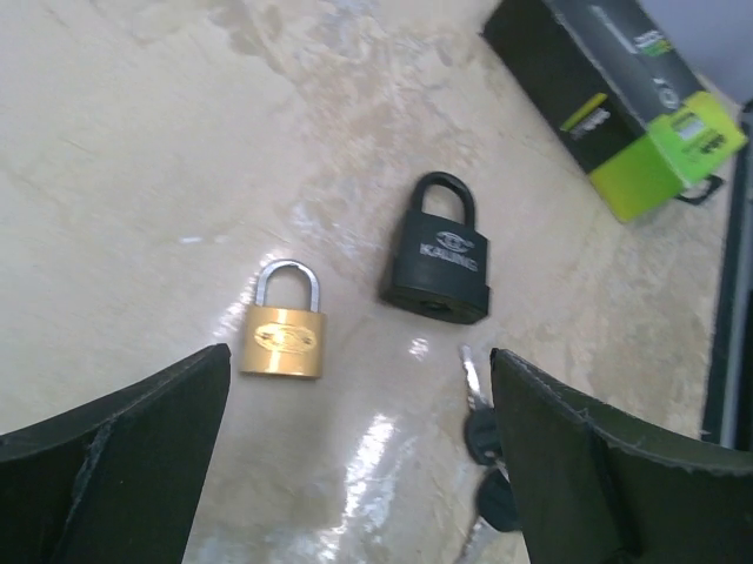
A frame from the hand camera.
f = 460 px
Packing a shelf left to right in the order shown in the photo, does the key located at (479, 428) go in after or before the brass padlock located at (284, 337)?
after

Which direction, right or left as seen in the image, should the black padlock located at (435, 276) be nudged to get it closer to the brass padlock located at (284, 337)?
left

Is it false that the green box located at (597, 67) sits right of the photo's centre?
no

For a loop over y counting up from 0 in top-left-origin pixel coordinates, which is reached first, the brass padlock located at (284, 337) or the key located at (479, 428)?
the brass padlock

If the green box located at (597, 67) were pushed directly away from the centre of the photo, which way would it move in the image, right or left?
right

